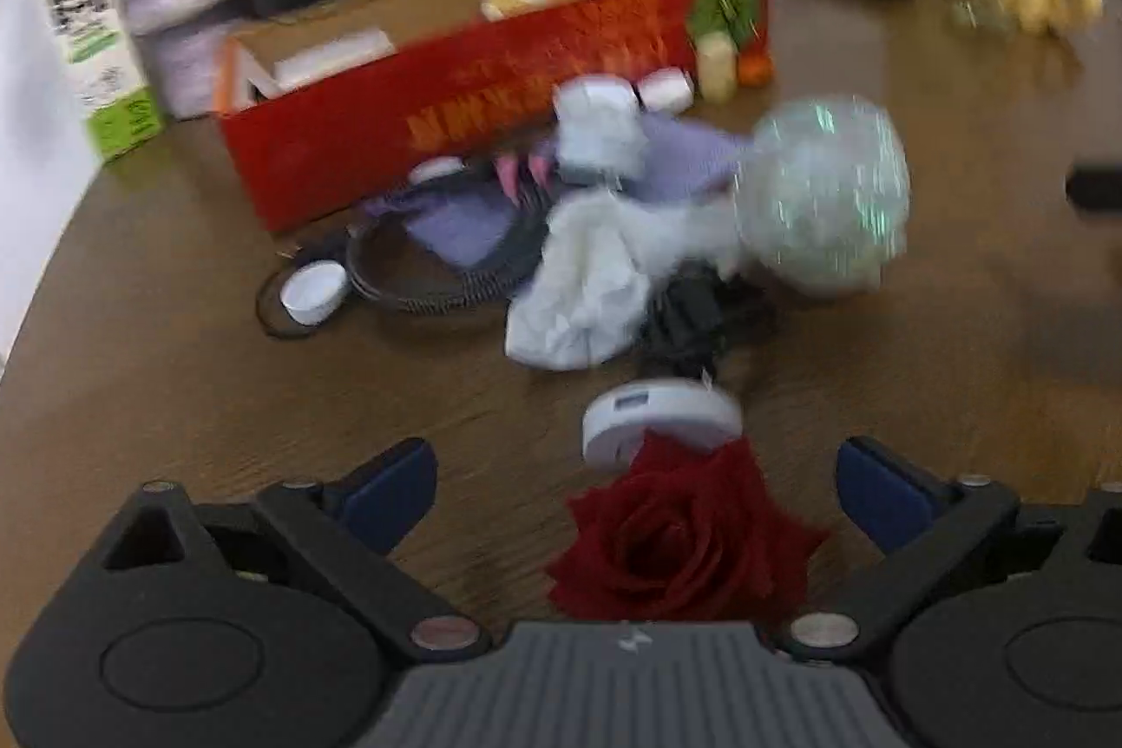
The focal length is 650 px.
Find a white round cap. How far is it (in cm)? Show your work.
Position in the image: (660, 416)
Edges: (582, 436), (736, 402)
Span in pixels = sqrt((736 - 582)^2 + (436 - 402)^2) = 158 px
Physical span ≈ 3.6 cm
Distance = focal length * physical span / span in pixels = 650 * 3.6 / 158 = 14.8 cm
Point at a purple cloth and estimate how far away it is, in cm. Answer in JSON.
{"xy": [687, 155], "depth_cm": 29.6}
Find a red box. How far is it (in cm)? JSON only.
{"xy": [469, 121], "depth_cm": 31.4}
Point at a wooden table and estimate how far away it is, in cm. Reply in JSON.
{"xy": [948, 381], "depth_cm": 18.6}
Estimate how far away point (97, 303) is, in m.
0.27
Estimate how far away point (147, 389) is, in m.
0.22
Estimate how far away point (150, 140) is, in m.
0.46
